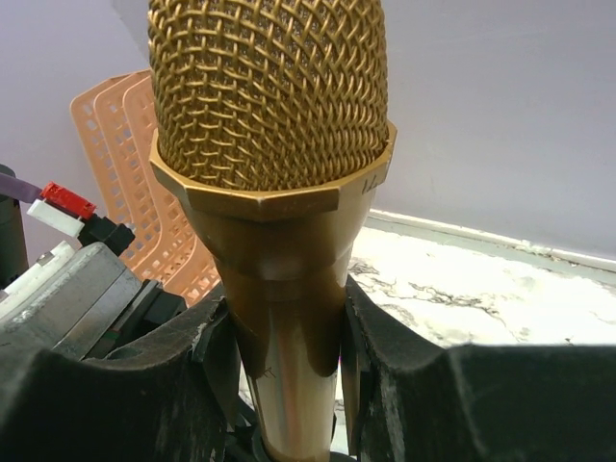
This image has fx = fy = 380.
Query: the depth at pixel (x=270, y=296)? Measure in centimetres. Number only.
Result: 9.3
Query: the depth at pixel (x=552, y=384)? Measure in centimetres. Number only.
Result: 3.2
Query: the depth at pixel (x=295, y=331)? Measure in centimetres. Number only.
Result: 10.4
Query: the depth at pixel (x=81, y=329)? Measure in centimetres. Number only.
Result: 15.5
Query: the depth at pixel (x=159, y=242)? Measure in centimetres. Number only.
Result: 63.0
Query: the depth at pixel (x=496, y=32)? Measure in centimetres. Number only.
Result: 32.0
